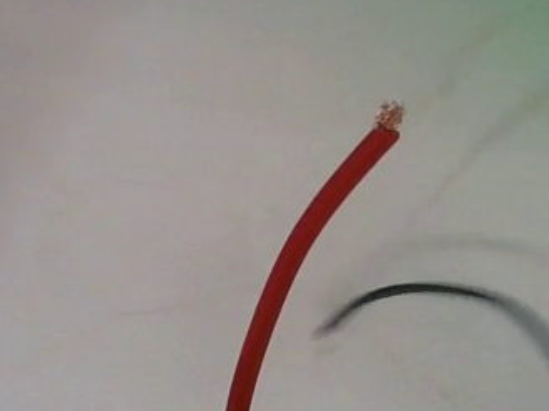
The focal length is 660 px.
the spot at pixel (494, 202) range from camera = 21.0 centimeters
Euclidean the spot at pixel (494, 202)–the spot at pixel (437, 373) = 5.7 centimeters
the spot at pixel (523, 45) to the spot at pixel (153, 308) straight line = 14.8 centimeters
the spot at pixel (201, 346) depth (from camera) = 22.6 centimeters
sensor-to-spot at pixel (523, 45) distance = 21.0 centimeters
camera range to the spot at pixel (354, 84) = 21.9 centimeters
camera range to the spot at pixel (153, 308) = 23.0 centimeters
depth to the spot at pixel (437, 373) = 21.1 centimeters
